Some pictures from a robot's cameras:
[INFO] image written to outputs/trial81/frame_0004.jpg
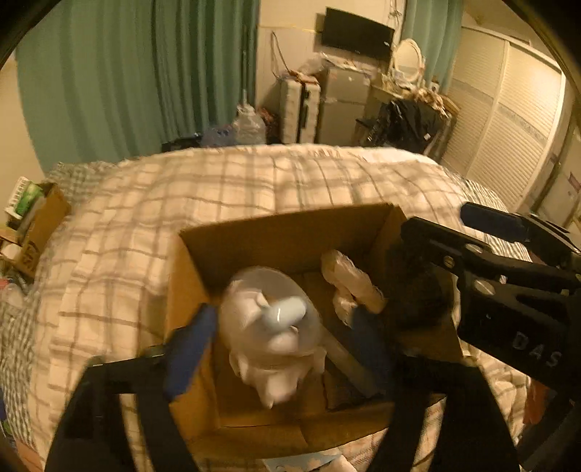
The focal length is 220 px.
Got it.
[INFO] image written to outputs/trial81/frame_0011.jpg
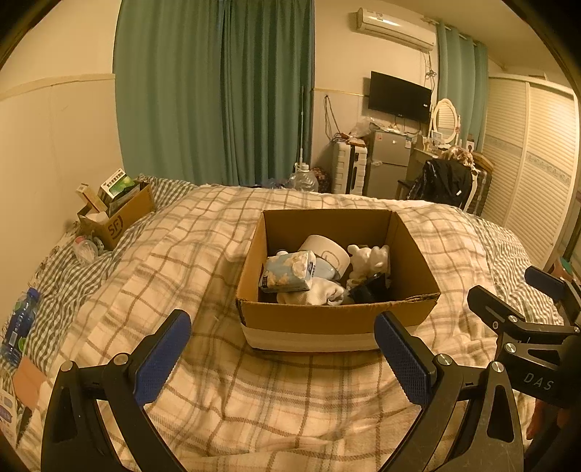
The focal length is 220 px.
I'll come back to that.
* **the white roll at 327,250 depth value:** 32.6 centimeters
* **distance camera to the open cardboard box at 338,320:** 21.3 centimeters
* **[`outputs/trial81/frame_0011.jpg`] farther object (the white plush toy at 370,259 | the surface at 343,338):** the white plush toy at 370,259
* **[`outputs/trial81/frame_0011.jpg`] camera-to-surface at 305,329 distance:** 22.1 centimeters
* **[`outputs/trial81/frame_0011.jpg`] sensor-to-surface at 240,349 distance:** 25.1 centimeters
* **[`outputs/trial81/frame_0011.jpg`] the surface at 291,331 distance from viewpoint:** 22.2 centimeters
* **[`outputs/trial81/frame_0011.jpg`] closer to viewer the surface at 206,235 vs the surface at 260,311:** the surface at 260,311
